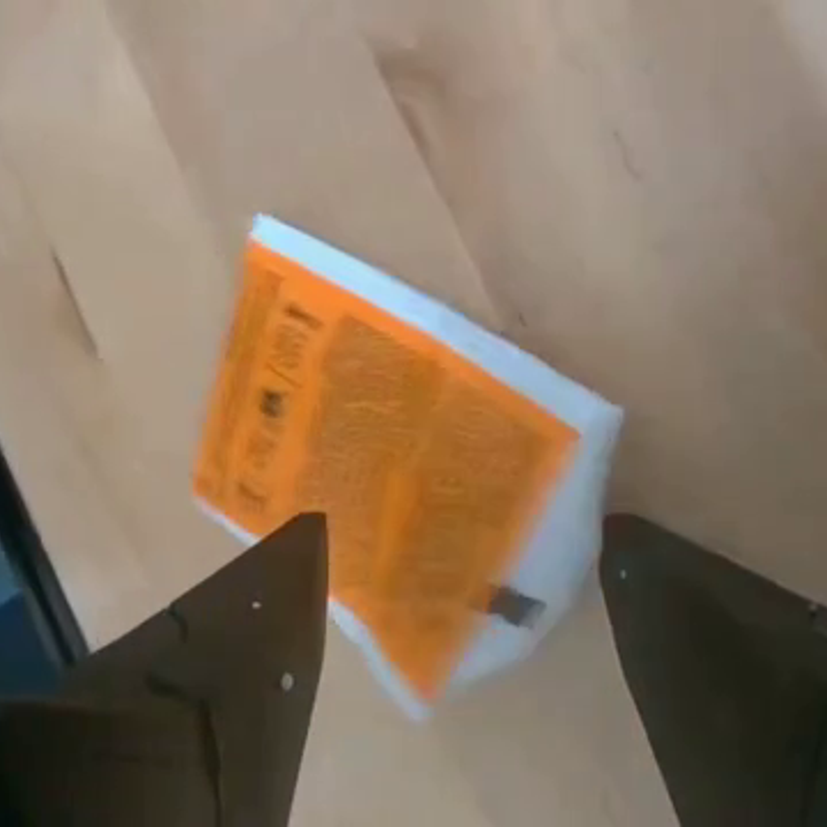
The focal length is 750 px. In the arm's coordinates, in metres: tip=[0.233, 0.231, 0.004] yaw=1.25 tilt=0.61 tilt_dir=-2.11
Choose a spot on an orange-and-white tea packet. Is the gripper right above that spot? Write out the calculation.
Orange-and-white tea packet: at (389, 469)
Going straight down, the gripper lands at: (496, 531)
Gap right in the picture ~ -0.020 m
Gap up in the picture ~ 0.007 m
Picture right, in the arm's axes = (cos(yaw), sin(yaw)) = (cos(1.25), sin(1.25)) = (0.315, 0.949)
Picture up, in the arm's axes = (-sin(yaw), cos(yaw)) = (-0.949, 0.315)
Move = gap right * picture right + gap up * picture up = -0.020 * (0.315, 0.949) + 0.007 * (-0.949, 0.315) = (-0.013, -0.017) m
Goal = tip + move = (0.233, 0.231) + (-0.013, -0.017) = (0.220, 0.214) m
Length of the move = sqrt((-0.013)**2 + (-0.017)**2) = 0.021 m
Lined up (within 0.02 m)? 0.021 >= 0.02, so no
